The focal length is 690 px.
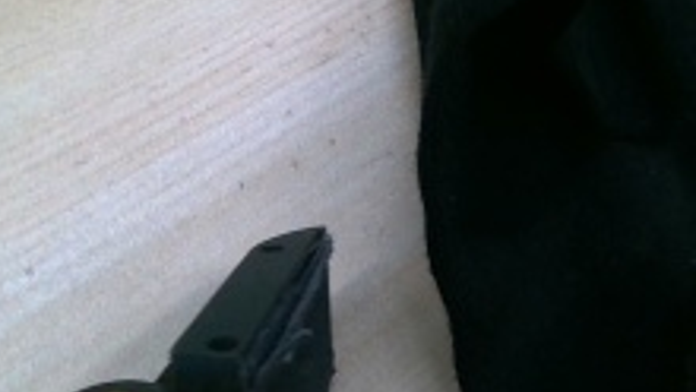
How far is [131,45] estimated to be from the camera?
13.1 cm

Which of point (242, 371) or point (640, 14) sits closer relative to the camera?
point (242, 371)

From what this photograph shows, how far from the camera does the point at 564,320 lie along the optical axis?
9.6 centimetres

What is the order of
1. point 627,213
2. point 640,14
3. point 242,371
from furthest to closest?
point 640,14 → point 627,213 → point 242,371

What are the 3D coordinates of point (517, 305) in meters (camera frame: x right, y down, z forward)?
(0.025, 0.016, 0.098)

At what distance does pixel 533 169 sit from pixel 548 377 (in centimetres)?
3.3

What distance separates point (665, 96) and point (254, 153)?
0.241ft

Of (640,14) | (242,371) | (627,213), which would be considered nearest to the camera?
(242,371)

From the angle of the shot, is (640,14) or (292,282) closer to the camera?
(292,282)

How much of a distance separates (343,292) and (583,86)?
0.05 m

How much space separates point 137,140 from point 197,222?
1.8cm

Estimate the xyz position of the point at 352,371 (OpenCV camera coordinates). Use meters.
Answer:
(0.001, 0.028, 0.108)

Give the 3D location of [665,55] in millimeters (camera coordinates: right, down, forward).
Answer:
(57, -26, 118)

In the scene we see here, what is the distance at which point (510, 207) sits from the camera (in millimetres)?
104

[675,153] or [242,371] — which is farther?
[675,153]

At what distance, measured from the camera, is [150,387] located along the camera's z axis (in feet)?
0.22

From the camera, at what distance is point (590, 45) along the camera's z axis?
0.12m

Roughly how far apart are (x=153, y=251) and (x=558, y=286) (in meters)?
0.06

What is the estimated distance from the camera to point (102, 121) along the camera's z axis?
0.12 metres

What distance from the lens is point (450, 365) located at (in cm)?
10.4

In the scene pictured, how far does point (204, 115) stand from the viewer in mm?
126

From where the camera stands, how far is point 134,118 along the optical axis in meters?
0.12
